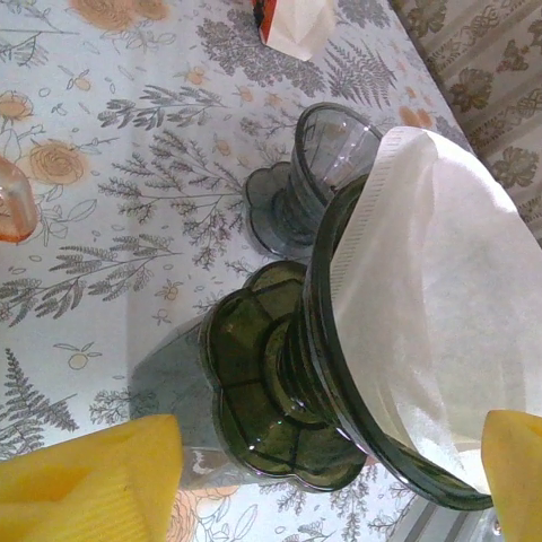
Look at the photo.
- How much further along its pointing direction must the tool tip go to reach the level of the white paper coffee filter at pixel (455, 305)? Give it in centimeters. Reply in plain English.
- The white paper coffee filter at pixel (455, 305) lies ahead of the gripper tips, along the gripper axis, by 7.6 cm.
- Which way to the white paper coffee filter at pixel (455, 305) from the tool tip, left or right? Reply in plain English.
- The side of the gripper that the white paper coffee filter at pixel (455, 305) is on is the right.
